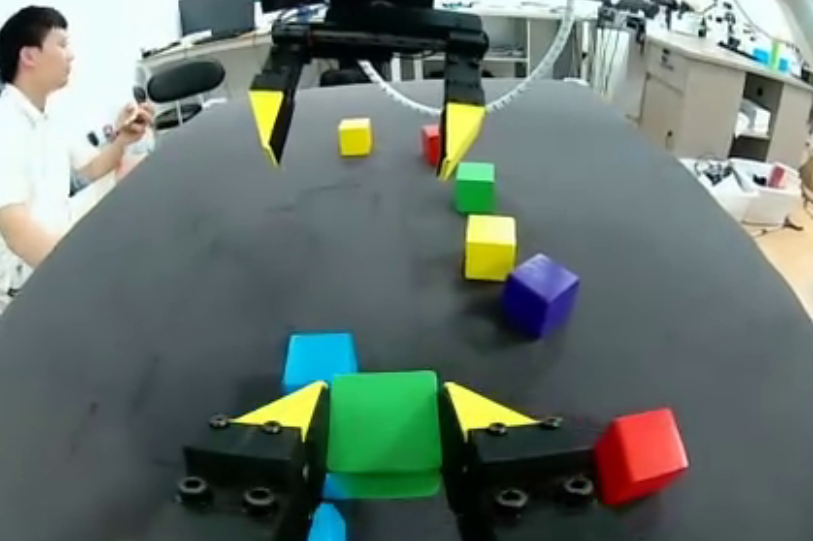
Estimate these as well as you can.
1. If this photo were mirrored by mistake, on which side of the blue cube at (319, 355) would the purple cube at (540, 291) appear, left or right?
left
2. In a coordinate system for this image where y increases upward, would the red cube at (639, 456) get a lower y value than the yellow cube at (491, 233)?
yes
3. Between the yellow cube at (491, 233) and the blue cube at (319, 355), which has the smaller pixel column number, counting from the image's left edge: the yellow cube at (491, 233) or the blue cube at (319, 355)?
the blue cube
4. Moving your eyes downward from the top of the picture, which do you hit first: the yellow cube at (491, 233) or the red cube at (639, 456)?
the yellow cube
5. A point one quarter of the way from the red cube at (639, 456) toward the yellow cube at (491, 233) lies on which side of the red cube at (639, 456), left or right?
left
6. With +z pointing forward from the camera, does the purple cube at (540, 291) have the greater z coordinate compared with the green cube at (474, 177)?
no
